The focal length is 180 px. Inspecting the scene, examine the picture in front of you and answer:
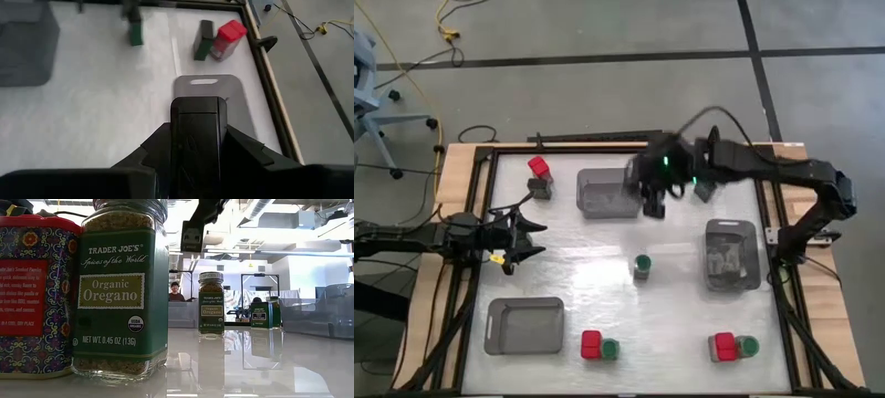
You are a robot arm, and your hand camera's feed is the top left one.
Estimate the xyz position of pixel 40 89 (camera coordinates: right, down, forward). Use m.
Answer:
(-0.293, -0.022, 0.372)

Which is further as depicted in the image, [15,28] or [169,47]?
[169,47]

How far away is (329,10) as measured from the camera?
2327 millimetres

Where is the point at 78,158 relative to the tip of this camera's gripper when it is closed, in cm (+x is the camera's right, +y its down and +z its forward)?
(-19.6, 9.0, 21.9)

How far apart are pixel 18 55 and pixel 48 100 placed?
0.098 m

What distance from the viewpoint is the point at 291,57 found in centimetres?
182.6

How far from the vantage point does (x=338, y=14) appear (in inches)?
91.01

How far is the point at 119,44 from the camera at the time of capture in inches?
17.62

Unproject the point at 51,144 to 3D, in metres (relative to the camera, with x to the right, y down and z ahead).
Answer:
(-0.241, 0.082, 0.332)

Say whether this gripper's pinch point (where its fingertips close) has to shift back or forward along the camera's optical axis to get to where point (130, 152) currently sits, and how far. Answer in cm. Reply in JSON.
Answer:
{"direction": "forward", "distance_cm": 23.7}

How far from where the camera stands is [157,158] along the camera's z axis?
0.214 feet

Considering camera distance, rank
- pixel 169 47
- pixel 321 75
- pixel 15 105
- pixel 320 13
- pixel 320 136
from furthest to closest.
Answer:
pixel 320 13 > pixel 321 75 > pixel 320 136 > pixel 169 47 > pixel 15 105

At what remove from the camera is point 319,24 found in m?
2.168

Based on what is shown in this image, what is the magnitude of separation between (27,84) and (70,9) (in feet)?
0.778

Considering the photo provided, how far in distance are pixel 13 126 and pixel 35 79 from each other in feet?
0.314

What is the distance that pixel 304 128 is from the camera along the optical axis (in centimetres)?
149.5

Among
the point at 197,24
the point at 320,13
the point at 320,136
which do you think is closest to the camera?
the point at 197,24

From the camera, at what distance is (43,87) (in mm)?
374

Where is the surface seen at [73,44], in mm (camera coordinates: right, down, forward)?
(-256, -135, 429)

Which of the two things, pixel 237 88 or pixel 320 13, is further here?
pixel 320 13

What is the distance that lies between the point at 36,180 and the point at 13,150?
1.318 ft

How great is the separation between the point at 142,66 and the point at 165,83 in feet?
0.225

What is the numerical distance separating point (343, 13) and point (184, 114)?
3.321 meters

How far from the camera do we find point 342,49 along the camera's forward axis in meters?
2.001

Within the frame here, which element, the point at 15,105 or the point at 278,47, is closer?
the point at 15,105

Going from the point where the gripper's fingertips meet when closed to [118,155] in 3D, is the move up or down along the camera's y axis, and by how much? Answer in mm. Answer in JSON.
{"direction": "down", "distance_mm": 88}

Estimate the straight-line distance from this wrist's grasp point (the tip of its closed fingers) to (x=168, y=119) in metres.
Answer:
0.278
